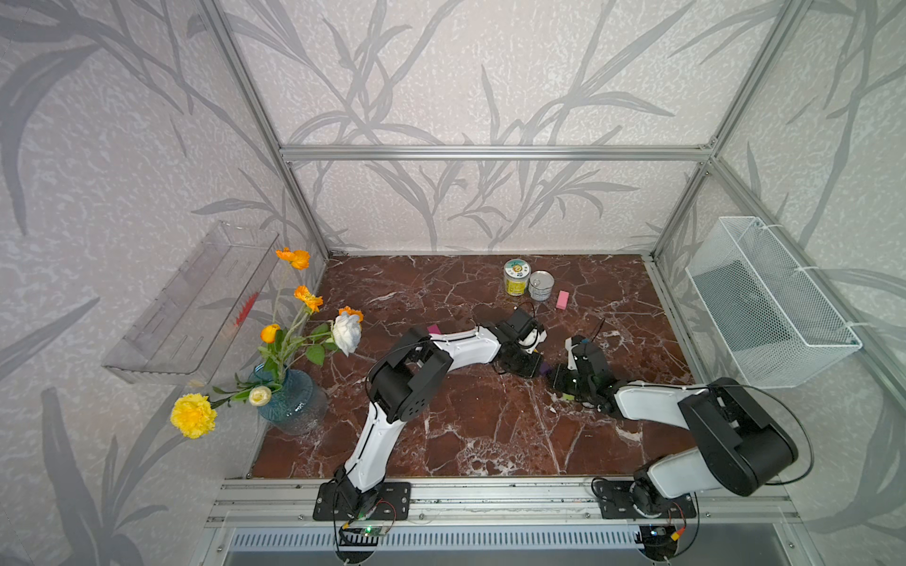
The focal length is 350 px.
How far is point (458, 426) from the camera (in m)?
0.857
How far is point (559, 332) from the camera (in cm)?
104.1
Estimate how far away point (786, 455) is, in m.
0.446
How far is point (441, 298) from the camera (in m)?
1.114
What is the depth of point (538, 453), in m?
0.819
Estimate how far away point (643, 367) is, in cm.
96.0
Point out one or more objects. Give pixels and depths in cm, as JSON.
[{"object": "yellow green labelled tin can", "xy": [516, 270], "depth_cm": 106.9}, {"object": "silver tin can", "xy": [541, 281], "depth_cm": 107.9}, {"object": "white wire basket", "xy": [735, 273], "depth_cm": 93.4}]
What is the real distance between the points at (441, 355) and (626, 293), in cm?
79.5
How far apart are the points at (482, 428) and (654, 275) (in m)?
0.802
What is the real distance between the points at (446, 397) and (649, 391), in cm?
49.7
